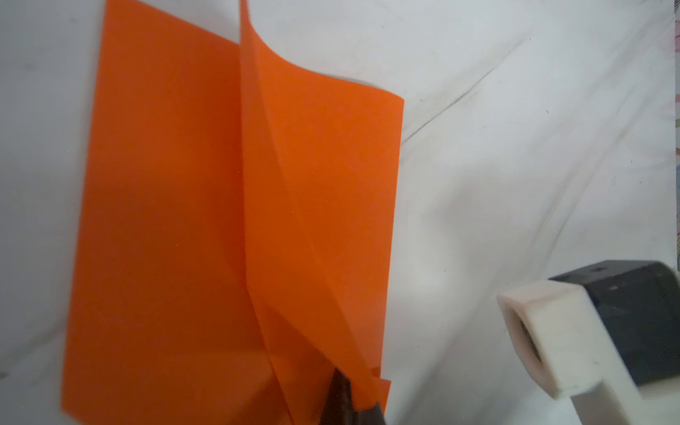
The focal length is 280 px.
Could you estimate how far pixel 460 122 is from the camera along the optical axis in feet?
0.475

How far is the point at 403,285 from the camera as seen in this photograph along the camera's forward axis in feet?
0.407

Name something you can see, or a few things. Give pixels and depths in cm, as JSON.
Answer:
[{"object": "paper", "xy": [164, 236], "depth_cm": 7.9}]

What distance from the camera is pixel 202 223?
8.4 centimetres

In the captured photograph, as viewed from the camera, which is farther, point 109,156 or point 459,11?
point 459,11

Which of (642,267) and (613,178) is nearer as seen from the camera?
(642,267)

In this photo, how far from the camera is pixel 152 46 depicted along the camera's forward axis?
0.258 feet

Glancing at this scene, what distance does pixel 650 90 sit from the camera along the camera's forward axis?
32.0 cm

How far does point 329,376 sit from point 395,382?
0.040 metres

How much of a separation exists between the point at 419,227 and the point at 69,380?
0.124 m

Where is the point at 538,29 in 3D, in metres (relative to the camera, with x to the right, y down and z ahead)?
(0.137, -0.117, 0.188)

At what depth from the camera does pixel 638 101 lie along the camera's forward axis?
0.299 m

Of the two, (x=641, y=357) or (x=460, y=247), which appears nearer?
(x=641, y=357)

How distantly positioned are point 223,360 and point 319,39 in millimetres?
109

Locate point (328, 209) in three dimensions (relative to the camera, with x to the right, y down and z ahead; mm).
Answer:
(-4, -1, 106)

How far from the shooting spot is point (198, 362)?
0.275 feet

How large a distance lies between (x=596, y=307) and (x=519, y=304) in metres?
0.020

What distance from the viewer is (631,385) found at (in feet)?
0.246
